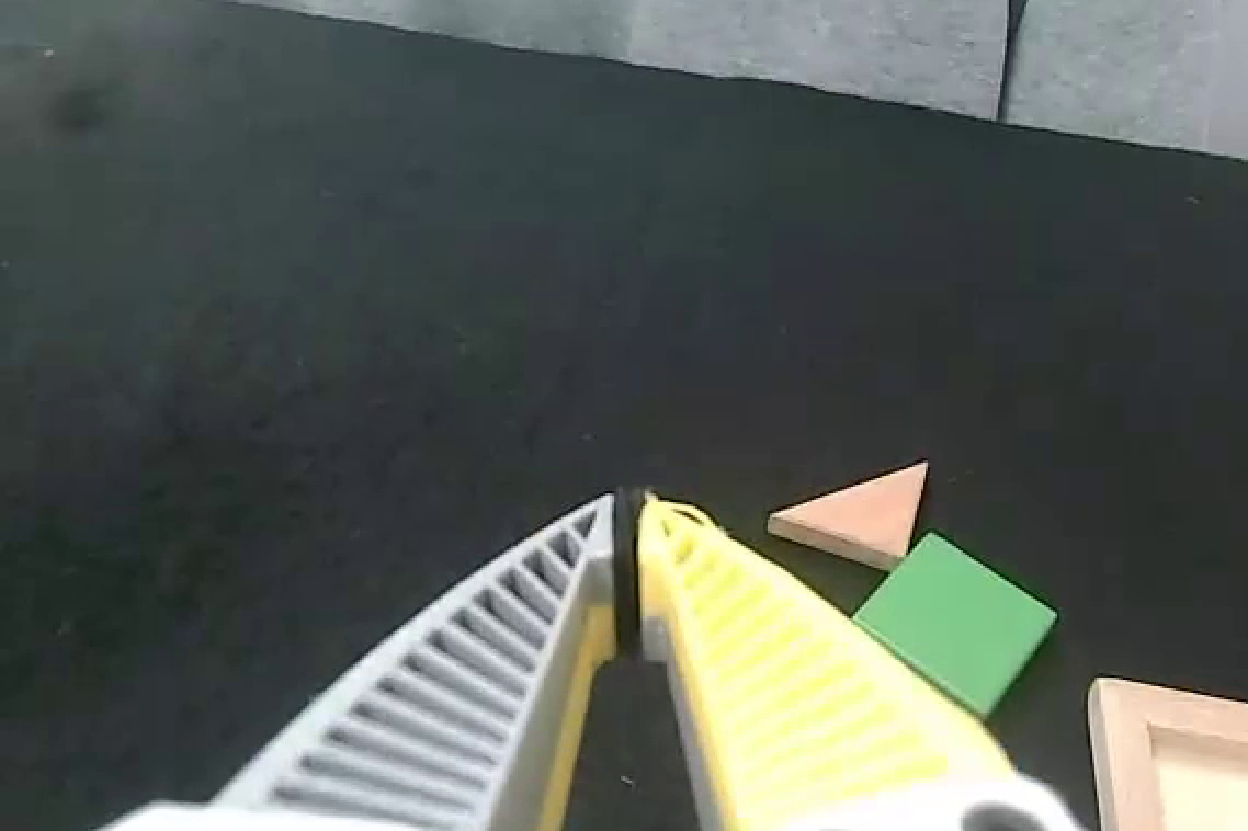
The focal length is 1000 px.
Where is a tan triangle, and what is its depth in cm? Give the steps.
Pixel: (863, 514)
Opposite edges: (845, 490), (871, 566)
Size in pixels = √((871 − 845)² + (566 − 490)²) = 80 px
True size ≈ 2.0 cm
Distance from the camera = focal length × true size ÷ size in pixels = 1000 × 2.0 ÷ 80 = 25.0 cm
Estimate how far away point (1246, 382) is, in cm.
29.3
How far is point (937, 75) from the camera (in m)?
0.424
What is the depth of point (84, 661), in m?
0.215
